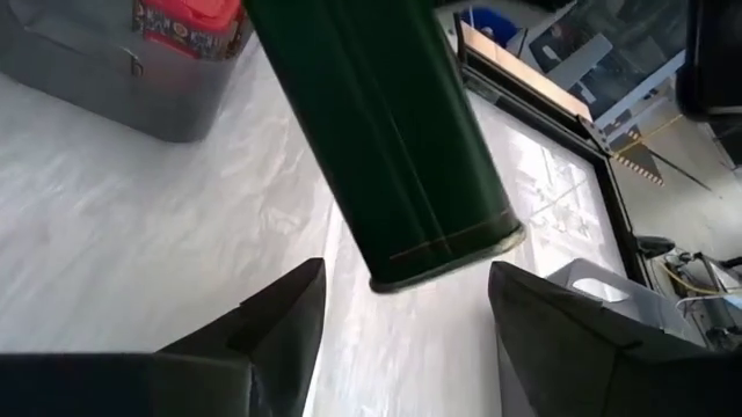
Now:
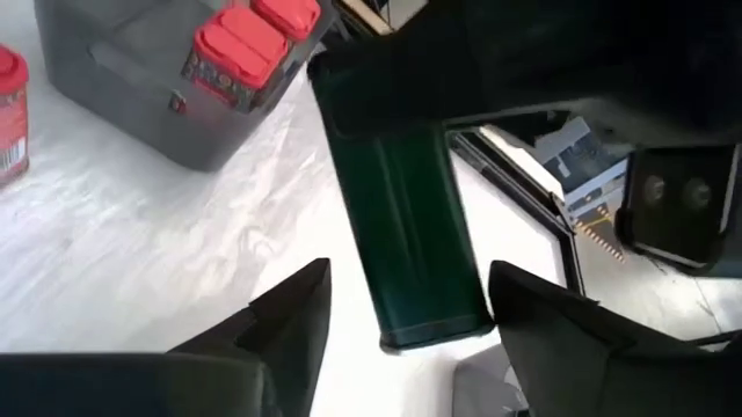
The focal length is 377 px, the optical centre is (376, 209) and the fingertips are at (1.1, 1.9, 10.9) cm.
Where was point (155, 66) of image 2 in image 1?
[99, 24]
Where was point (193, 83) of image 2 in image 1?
[145, 39]
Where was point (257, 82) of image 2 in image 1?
[218, 24]
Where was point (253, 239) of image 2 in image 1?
[268, 215]
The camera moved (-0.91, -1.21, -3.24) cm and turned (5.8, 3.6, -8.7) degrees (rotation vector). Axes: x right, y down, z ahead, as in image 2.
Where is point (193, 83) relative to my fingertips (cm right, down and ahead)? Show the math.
In image 1: (145, 39)
Lens distortion: small
With the camera's turn undone = (145, 39) rotated by (-5.8, -3.6, 8.7) degrees = (148, 44)
Shift in x = 148 - 193 = -45 px
Pixels from centre = 148 - 376 = -228 px
Depth = (focal length * move right - pixels from centre * move ahead) / shift = (377 * (-0.91) - (-228) * (-3.24)) / (-45) = (-343.07 - 738.72) / (-45) = -1081.79 / (-45) = 24.0 cm
Right of the camera ~ -11.8 cm
Down from the camera ~ -8.1 cm
From the fingertips = (right, down, depth) - fingertips = (-11.8, -8.1, 24.0) - (1.1, 1.9, 10.9) = (-12.9, -10.0, 13.1) cm
Between the fingers? no
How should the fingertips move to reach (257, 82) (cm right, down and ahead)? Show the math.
In image 1: (218, 24)
Lens distortion: small
With the camera's turn undone = (218, 24) rotated by (-5.8, -3.6, 8.7) degrees = (224, 42)
Shift in y = 42 - 82 = -40 px
Pixels from centre = 42 - 209 = -167 px
Depth = (focal length * move down - pixels from centre * move ahead) / shift = (377 * (-1.21) - (-167) * (-3.24)) / (-40) = (-456.17 - 541.08) / (-40) = -997.25 / (-40) = 24.9 cm
Right of the camera = (x - centre x) * depth / focal length = (257 - 376) * 24.9 / 377 = -7.9 cm
Down from the camera = (y - centre y) * depth / focal length = (82 - 209) * 24.9 / 377 = -8.4 cm
From the fingertips = (right, down, depth) - fingertips = (-7.9, -8.4, 24.9) - (1.1, 1.9, 10.9) = (-9.0, -10.3, 14.0) cm
Between the fingers? no
